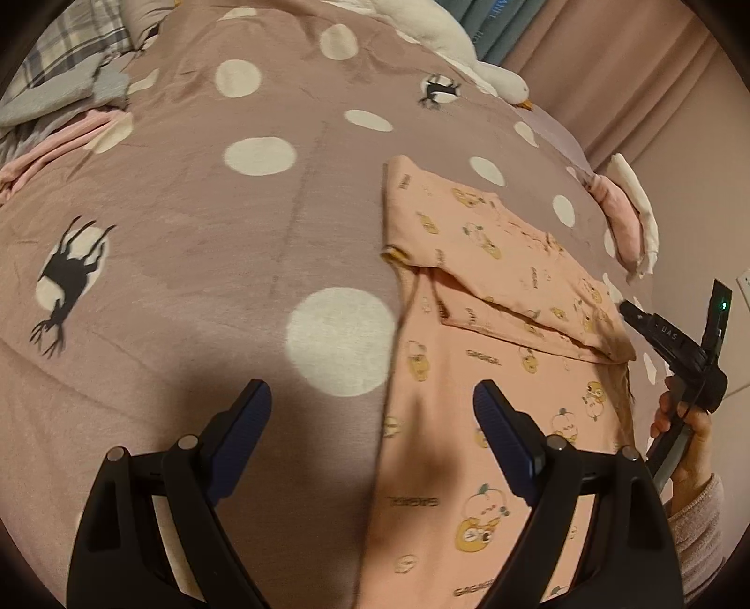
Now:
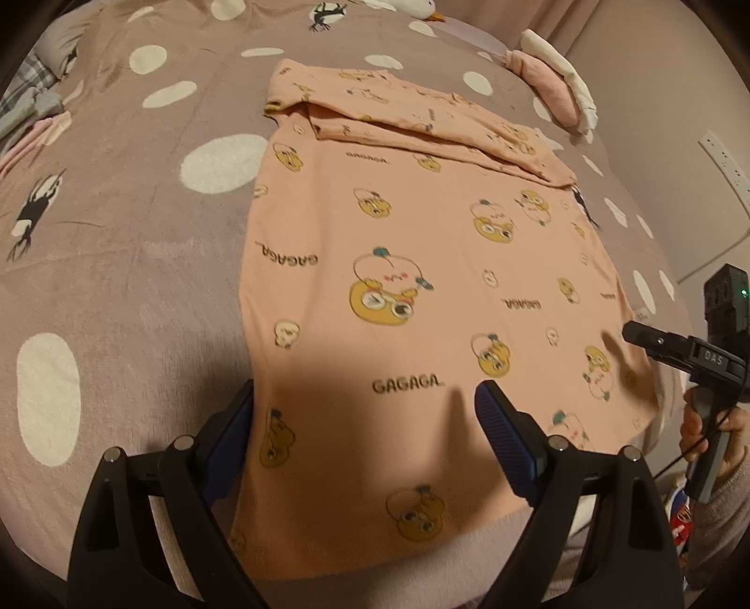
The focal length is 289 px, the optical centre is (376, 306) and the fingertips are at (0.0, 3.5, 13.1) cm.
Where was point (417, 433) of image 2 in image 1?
out of view
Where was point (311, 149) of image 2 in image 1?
[436, 339]
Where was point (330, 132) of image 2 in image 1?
[457, 321]
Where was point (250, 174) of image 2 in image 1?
[375, 374]
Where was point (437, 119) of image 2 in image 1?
[538, 285]
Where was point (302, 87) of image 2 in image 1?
[426, 221]
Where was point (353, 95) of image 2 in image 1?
[469, 237]
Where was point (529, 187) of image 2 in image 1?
[595, 375]
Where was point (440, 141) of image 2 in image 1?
[540, 327]
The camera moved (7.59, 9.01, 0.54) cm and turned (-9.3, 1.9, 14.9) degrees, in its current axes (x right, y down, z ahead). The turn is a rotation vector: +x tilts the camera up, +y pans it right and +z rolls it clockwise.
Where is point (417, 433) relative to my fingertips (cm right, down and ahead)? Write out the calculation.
Match in image 1: out of view, so can't triangulate
Depth by eye ~ 10.6 cm
Right of the camera ~ 1.6 cm
Down from the camera ~ 5.0 cm
Offset = (right, down, depth) - fingertips = (1.6, 5.0, 10.6) - (0.0, 3.5, 13.1) = (1.6, 1.5, -2.5) cm
Is that point where the fingertips would close? maybe
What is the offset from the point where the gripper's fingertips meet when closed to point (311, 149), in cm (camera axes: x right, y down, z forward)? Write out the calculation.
Match in image 1: (436, 339)
Lens distortion: too large to triangulate
Depth by eye ~ 17.0 cm
Right of the camera ~ -4.3 cm
Down from the camera ~ -10.5 cm
Offset = (right, down, depth) - fingertips = (-4.3, -10.5, 17.0) - (0.0, 3.5, 13.1) = (-4.3, -14.0, 3.9) cm
Is that point where the fingertips would close? no
